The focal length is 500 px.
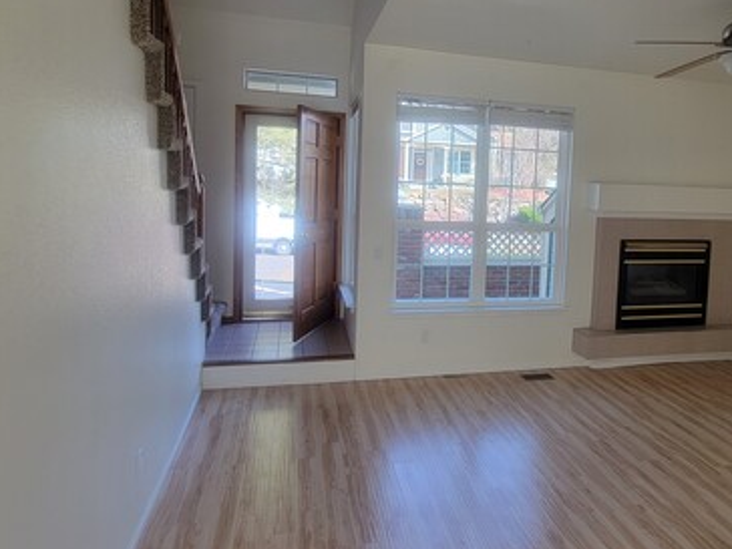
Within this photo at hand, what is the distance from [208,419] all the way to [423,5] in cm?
295

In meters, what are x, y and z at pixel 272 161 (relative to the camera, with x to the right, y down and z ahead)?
(-0.87, -1.15, 5.06)

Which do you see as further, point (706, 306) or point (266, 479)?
point (706, 306)

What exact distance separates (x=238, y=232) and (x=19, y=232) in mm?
3765

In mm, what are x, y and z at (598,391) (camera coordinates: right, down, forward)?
(1857, 905, 3831)

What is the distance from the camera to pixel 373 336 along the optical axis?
413 cm

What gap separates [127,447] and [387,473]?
49.1 inches

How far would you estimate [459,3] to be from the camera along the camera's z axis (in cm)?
277

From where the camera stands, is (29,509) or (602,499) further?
(602,499)

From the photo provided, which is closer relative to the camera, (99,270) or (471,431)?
(99,270)

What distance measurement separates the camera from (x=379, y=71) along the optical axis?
12.3ft

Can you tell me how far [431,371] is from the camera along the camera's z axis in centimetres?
424

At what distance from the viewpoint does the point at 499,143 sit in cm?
404

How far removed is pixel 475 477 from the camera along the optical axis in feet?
9.08

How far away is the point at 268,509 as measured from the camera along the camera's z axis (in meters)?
2.62

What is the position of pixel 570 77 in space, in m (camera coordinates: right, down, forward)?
(1.78, -1.72, 3.91)

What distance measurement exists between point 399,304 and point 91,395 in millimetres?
2564

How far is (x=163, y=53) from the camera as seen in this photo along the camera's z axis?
2.33m

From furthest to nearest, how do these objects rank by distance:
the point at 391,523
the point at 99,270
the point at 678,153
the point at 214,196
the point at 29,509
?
1. the point at 214,196
2. the point at 678,153
3. the point at 391,523
4. the point at 99,270
5. the point at 29,509

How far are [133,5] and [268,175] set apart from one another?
9.91 ft

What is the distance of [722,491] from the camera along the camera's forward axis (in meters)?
2.50

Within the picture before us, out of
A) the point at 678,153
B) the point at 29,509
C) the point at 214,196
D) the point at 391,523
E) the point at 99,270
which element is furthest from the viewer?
the point at 214,196

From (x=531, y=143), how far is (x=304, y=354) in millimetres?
2577
